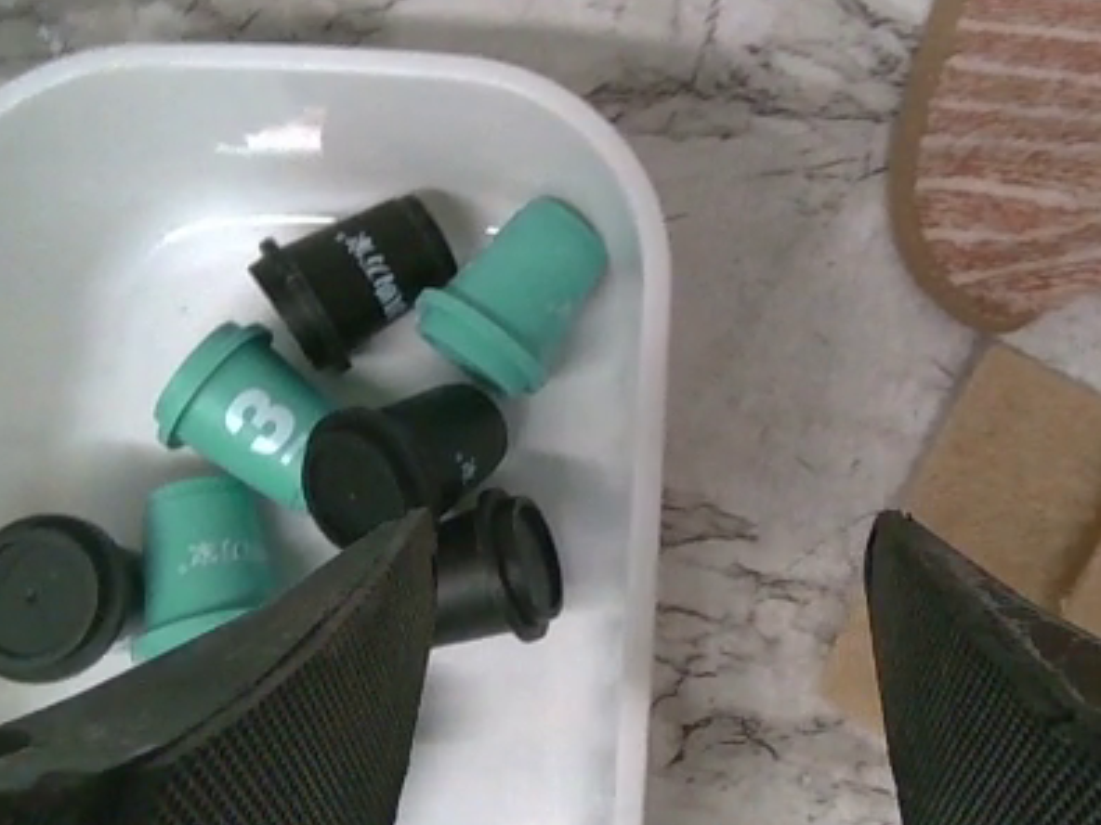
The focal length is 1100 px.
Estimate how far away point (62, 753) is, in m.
0.073
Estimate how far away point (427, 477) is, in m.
0.235
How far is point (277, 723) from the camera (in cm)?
9.0
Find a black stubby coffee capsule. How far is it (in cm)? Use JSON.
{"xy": [341, 282], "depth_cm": 25.7}
